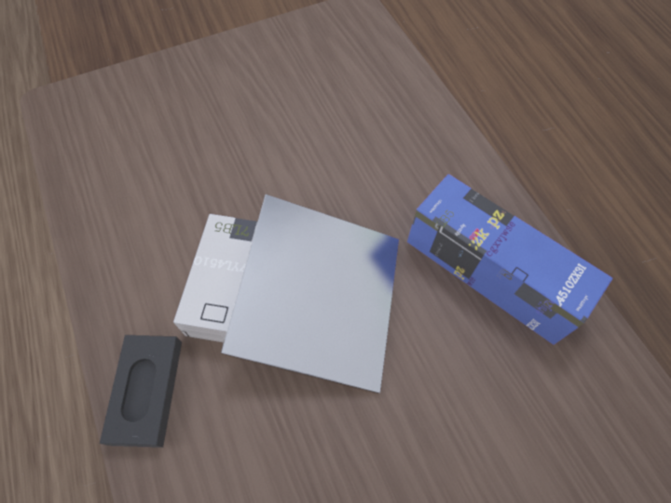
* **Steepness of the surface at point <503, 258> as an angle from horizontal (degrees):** 0°
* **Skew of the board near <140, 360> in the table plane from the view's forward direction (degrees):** 1°
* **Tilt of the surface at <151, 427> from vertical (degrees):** 90°
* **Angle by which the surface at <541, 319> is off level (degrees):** 90°
